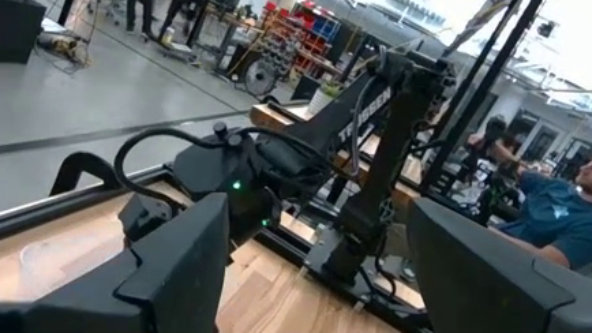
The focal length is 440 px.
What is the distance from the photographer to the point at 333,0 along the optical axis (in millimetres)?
5262

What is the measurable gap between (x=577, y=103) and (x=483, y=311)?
18.065 ft

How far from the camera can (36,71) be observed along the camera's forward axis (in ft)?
11.641

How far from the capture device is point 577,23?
4.484 meters

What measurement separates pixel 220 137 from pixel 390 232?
478 mm

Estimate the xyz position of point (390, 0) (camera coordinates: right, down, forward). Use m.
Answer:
(1.105, -1.939, 5.089)

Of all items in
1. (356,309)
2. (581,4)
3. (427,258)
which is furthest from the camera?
(581,4)

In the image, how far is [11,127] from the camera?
2590 millimetres

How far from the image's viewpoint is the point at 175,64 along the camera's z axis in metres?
5.391

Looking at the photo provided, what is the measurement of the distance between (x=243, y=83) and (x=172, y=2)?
1.358 metres

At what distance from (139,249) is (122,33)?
20.057ft

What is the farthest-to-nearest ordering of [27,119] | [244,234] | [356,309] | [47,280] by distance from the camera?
[27,119]
[356,309]
[47,280]
[244,234]

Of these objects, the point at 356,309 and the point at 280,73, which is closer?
the point at 356,309

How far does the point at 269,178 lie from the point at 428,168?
154.9cm

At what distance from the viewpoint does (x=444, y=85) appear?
595 mm

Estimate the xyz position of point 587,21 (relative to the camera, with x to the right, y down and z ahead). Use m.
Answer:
(2.942, -1.470, 4.432)

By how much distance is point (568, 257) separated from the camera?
157.3cm

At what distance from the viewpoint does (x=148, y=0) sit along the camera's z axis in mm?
5133

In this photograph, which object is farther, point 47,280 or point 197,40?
point 197,40

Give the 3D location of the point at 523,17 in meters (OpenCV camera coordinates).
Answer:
(0.798, -0.526, 1.540)

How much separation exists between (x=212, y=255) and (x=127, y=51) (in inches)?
222.82

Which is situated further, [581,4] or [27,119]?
[581,4]

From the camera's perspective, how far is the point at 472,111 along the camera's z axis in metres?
1.684
